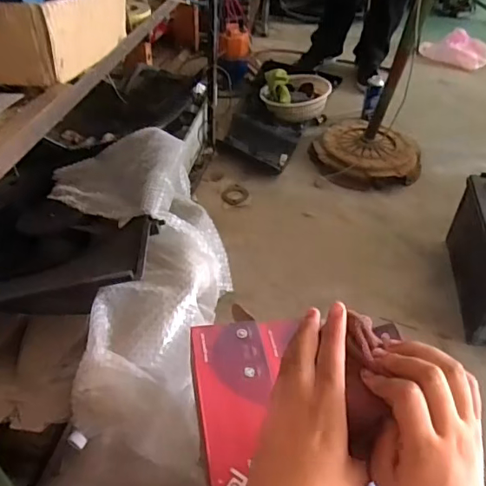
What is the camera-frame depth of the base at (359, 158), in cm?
167.0
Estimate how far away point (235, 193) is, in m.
1.557
